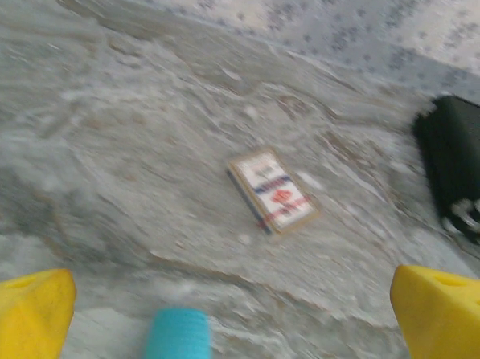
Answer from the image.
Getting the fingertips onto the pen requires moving 3 centimeters to the left, 11 centimeters down and 6 centimeters forward.
